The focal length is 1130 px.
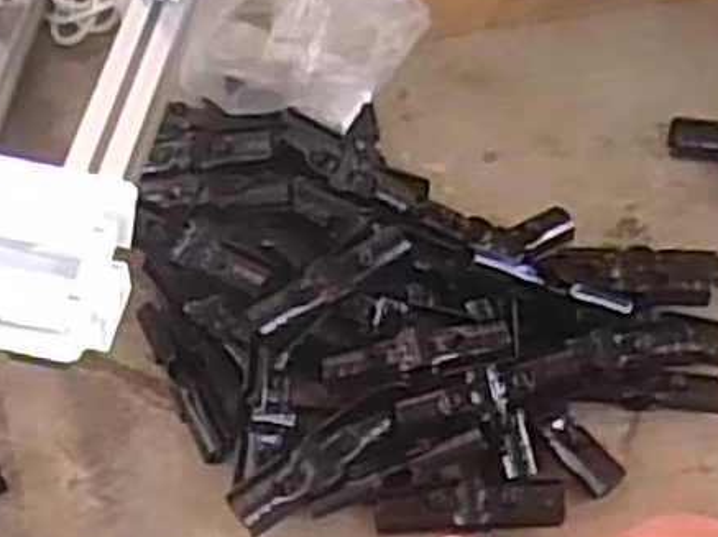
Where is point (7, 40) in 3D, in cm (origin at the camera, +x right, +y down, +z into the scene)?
(-30.5, -19.8, 98.4)

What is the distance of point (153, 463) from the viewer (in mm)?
805

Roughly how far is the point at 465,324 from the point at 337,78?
0.908 ft

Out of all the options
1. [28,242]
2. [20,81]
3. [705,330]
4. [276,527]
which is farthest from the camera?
[20,81]

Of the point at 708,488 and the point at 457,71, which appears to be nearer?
the point at 708,488

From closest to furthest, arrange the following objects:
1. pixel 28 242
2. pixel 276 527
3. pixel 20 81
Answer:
pixel 28 242, pixel 276 527, pixel 20 81

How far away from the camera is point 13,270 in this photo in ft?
2.202

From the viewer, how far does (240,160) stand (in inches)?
37.08

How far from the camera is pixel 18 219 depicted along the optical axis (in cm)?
68.4

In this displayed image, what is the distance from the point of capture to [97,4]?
1037 millimetres

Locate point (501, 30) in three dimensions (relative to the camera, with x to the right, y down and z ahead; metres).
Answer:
(0.137, -0.228, 1.101)

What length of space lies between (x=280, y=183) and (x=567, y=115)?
28.8 cm

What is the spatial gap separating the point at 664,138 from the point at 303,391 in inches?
16.59

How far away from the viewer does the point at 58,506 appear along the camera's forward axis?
0.782 meters

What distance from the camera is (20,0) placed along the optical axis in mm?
1010

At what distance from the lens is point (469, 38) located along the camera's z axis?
109.1 cm

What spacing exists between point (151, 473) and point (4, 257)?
20.7cm

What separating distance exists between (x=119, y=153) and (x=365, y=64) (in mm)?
262

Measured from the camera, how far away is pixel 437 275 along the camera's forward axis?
2.775 ft

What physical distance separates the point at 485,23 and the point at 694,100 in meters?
0.210

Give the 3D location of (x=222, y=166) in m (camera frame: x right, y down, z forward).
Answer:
(-0.113, -0.084, 0.942)

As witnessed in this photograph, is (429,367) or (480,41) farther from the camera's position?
(480,41)
